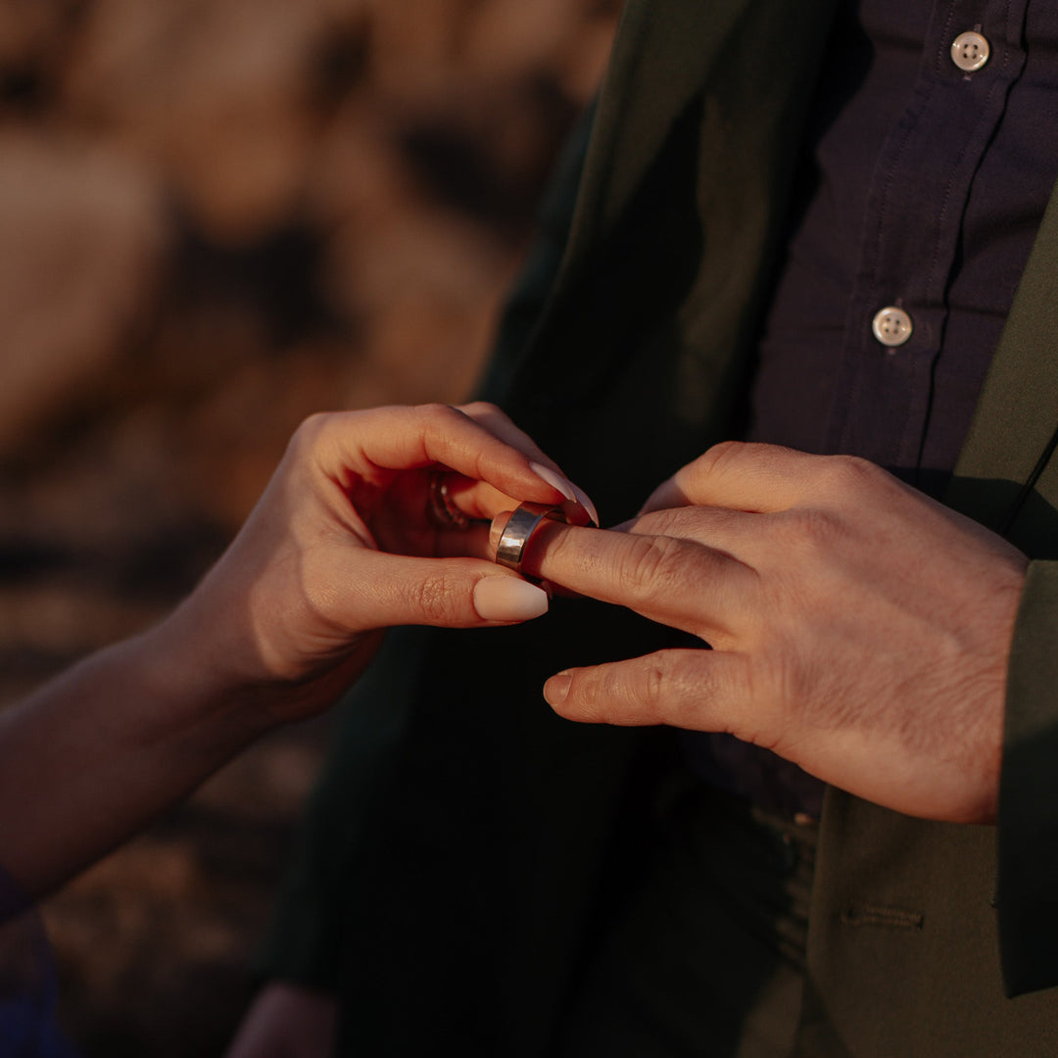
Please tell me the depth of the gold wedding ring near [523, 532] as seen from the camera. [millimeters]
375
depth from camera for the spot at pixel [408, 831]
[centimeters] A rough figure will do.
52
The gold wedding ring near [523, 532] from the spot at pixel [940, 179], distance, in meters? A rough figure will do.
0.17
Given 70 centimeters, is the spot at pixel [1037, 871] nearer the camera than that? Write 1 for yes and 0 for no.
1
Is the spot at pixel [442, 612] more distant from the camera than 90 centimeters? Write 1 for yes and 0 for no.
0
